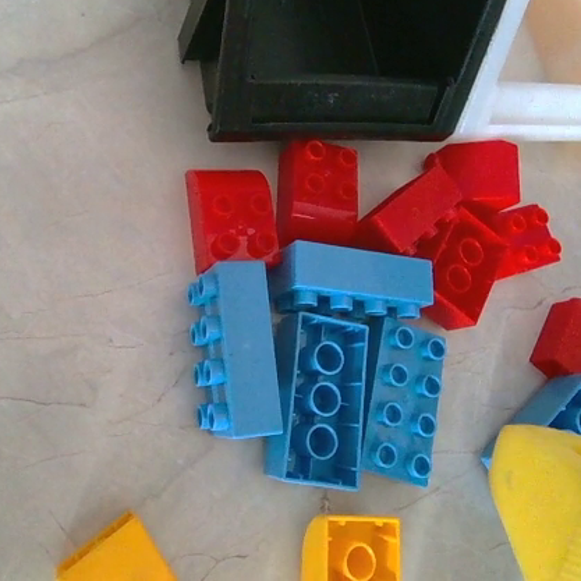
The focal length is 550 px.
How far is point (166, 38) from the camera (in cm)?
26.2
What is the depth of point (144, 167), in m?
0.240
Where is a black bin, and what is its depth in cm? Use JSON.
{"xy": [337, 24], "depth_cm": 29.3}
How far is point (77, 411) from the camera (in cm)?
20.5
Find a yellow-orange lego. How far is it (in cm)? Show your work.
Position in the image: (343, 546)
Opposite edges: (303, 548), (399, 548)
Apparent span = 399 - 303 = 96 px
True span: about 3.6 cm
Depth = focal length * true span / apparent span = 550 * 3.6 / 96 = 20.6 cm
